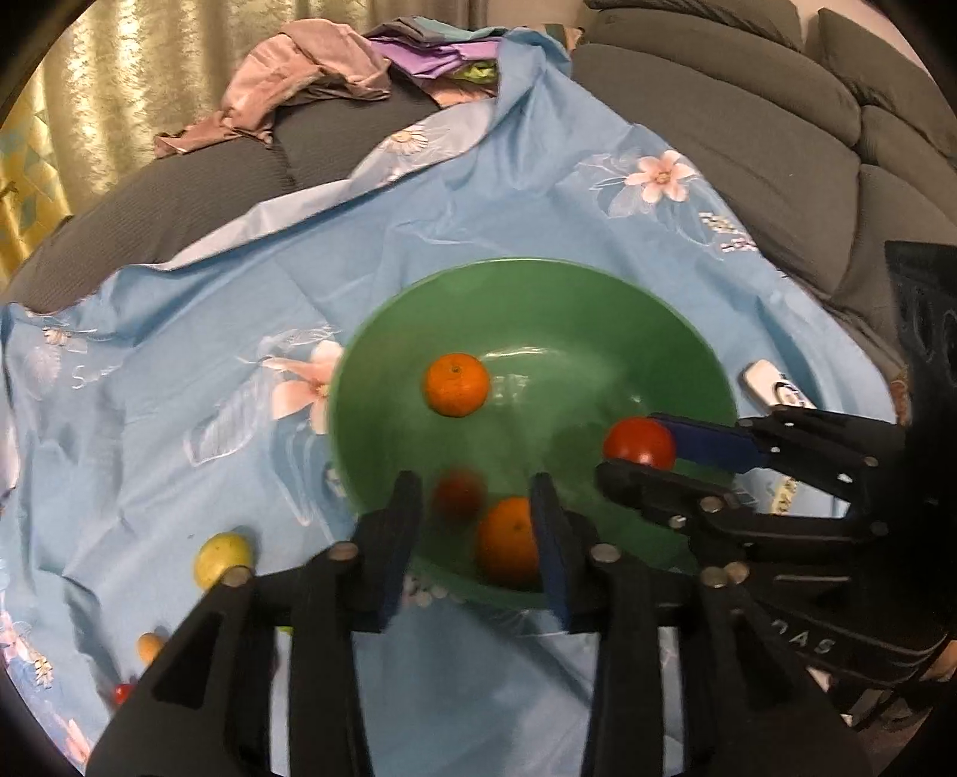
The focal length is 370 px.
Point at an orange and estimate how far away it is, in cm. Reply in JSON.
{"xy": [456, 384], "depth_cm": 22.6}
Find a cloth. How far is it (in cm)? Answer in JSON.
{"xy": [184, 462], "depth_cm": 19.5}
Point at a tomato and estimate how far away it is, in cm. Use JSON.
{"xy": [643, 441], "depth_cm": 13.1}
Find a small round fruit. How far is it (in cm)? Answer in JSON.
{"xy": [224, 551], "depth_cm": 15.8}
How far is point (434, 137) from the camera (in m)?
0.434
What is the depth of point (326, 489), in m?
0.188
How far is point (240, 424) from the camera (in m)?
0.221
